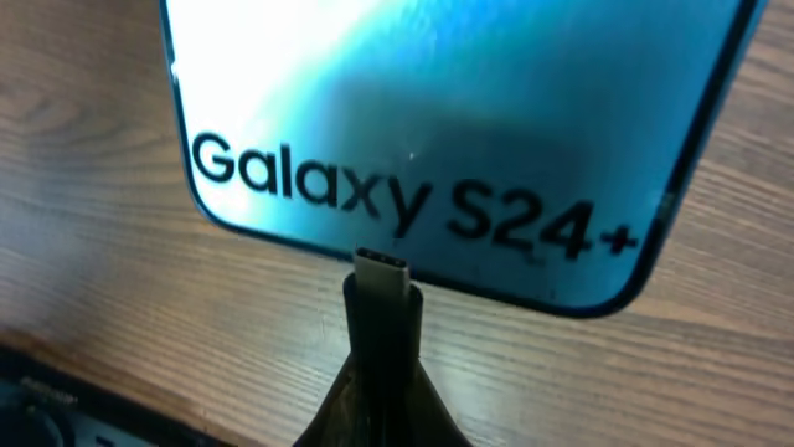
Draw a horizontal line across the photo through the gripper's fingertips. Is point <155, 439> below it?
yes
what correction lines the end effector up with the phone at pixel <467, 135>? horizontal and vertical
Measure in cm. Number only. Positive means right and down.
[+1.0, -5.9]
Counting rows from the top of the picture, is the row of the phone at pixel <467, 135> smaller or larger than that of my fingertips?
smaller
